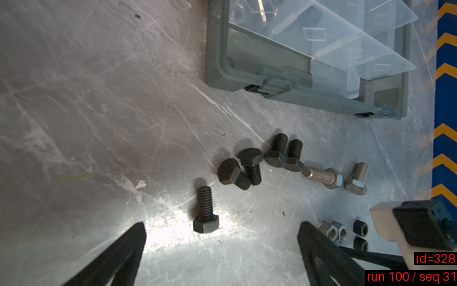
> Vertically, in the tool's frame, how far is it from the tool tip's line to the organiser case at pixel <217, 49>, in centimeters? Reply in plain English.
About 9.0 cm up.
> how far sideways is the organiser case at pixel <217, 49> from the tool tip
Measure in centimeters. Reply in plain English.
Close to 0.2 cm to the left.
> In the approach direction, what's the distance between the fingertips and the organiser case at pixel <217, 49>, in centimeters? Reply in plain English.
Something like 6.2 cm.
